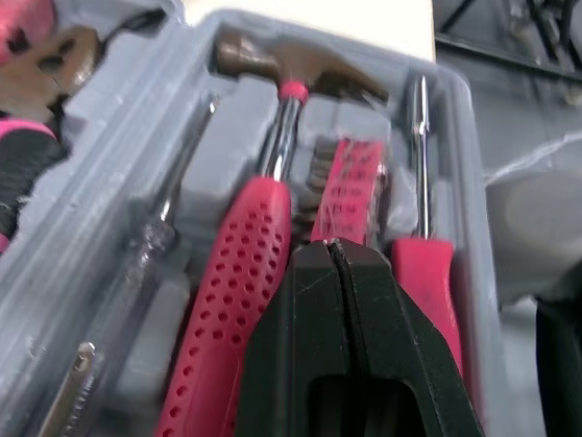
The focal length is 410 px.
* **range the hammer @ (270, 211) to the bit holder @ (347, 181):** 3.0 cm
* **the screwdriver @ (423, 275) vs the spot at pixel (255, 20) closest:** the screwdriver @ (423, 275)
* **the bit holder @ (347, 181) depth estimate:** 13.5 cm
